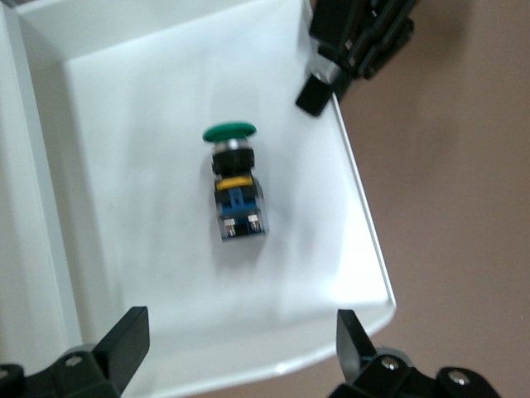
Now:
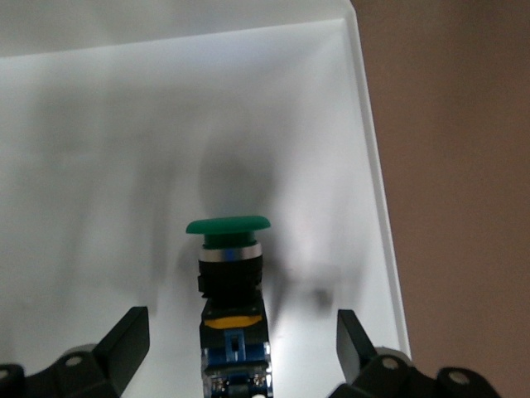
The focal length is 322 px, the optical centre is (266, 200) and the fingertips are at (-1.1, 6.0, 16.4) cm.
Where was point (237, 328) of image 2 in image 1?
[237, 187]
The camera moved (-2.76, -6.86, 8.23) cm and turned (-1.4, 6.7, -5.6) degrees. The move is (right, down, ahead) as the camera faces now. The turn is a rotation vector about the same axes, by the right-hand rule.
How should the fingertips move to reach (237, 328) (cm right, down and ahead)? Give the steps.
Match in image 1: (237, 187)
Lens distortion: small
Without the rotation = (237, 187) rotated by (1.4, -6.7, 5.6) degrees = (200, 174)
Parallax in y = 174 - 328 = -154 px
Pixels from centre = 174 - 200 = -26 px
Depth = (focal length × move down - pixels from centre × move ahead) / parallax = (322 × (-6.86) - (-26) × 8.23) / (-154) = (-2208.92 - (-213.98)) / (-154) = -1994.94 / (-154) = 13.0 cm
Right of the camera = (x - centre x) × depth / focal length = (237 - 266) × 13.0 / 322 = -1.2 cm
Down from the camera = (y - centre y) × depth / focal length = (328 - 200) × 13.0 / 322 = 5.2 cm
From the fingertips = (right, down, depth) - fingertips = (-1.2, 5.2, 13.0) - (-1.1, 6.0, 16.4) = (-0.1, -0.8, -3.4) cm
Between the fingers? maybe
